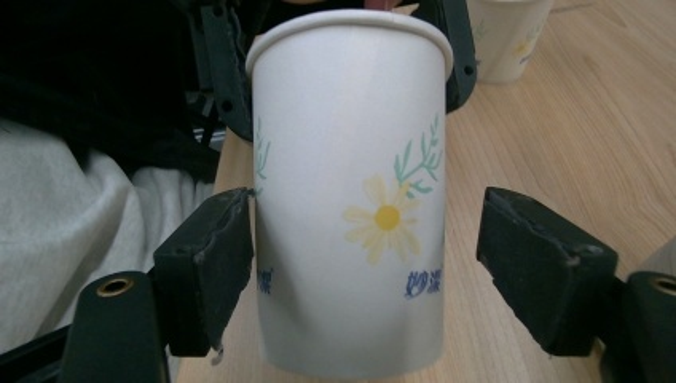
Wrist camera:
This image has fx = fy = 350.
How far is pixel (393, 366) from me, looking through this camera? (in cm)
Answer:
11 cm
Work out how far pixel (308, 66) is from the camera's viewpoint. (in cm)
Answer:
11 cm
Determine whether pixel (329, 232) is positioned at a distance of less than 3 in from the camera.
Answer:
no
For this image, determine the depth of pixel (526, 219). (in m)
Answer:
0.08 m
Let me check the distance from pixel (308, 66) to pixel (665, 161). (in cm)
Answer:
27 cm
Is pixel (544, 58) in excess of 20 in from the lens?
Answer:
no
